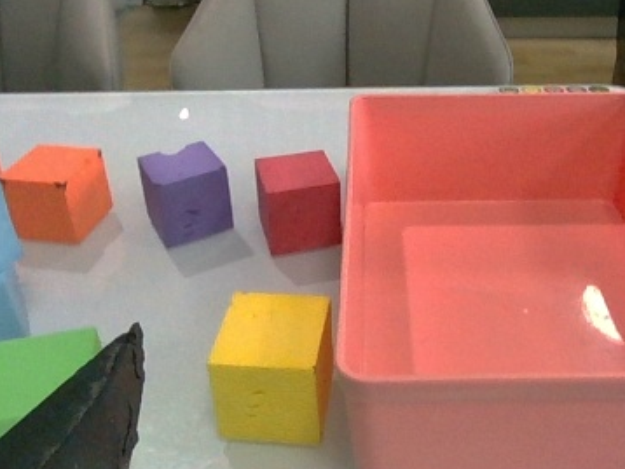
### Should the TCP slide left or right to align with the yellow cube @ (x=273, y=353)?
Confirmed: left.

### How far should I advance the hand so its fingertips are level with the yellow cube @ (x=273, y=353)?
The yellow cube @ (x=273, y=353) is 20.7 cm ahead.

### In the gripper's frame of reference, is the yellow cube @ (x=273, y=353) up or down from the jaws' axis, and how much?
It's 20.0 cm down.

